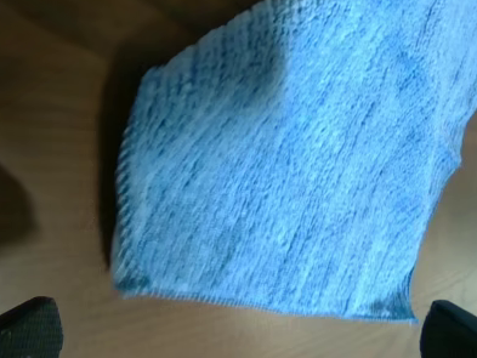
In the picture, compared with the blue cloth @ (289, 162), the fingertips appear lower.
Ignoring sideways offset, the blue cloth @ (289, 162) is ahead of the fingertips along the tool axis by 0.093 m.
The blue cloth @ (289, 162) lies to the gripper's right.
